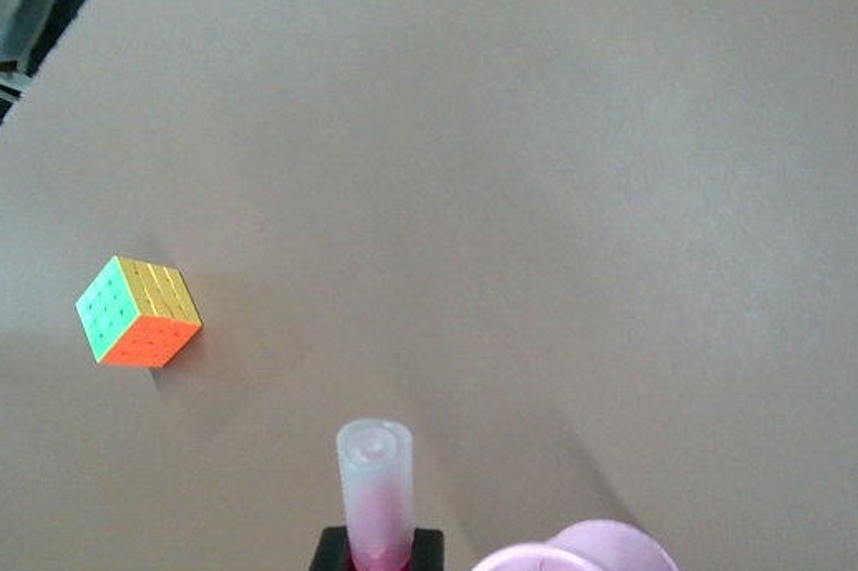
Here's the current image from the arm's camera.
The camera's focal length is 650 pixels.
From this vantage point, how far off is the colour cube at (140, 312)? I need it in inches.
Roughly 18.4 in
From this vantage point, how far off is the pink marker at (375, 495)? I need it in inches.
Roughly 5.5 in
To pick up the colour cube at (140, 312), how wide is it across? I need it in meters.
Roughly 0.096 m
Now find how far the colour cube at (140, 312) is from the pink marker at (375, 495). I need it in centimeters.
Roughly 38.5 cm
